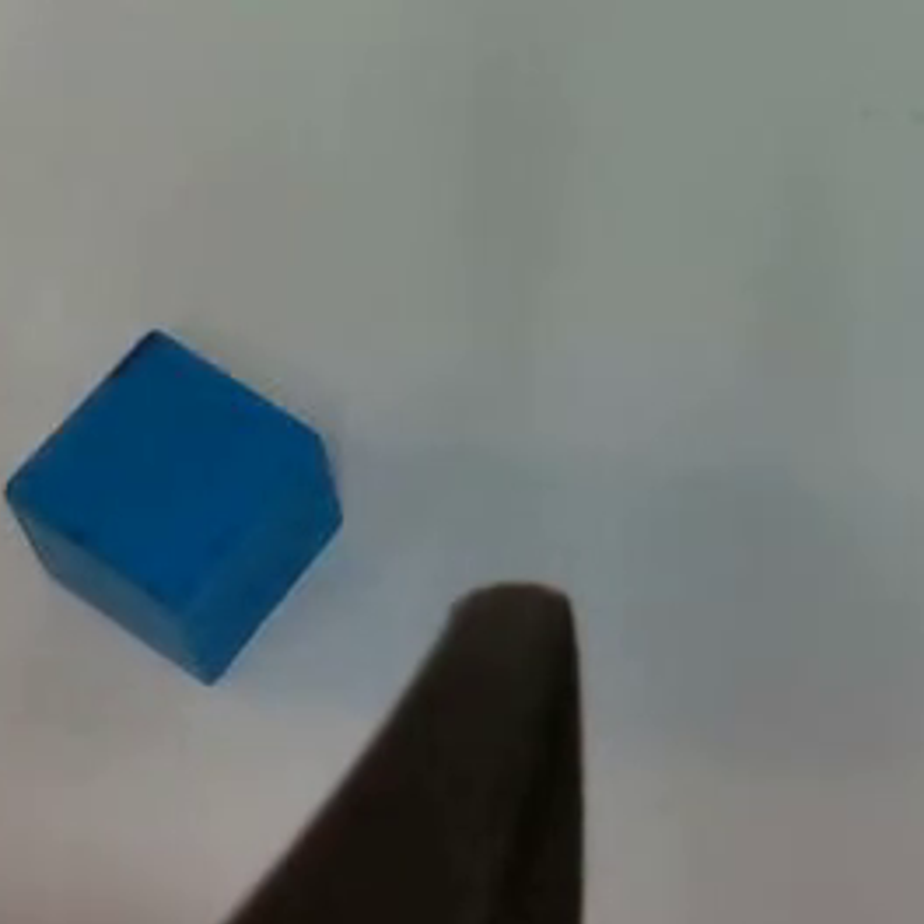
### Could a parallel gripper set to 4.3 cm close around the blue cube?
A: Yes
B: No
B: No

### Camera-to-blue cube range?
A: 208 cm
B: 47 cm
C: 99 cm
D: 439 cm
B: 47 cm

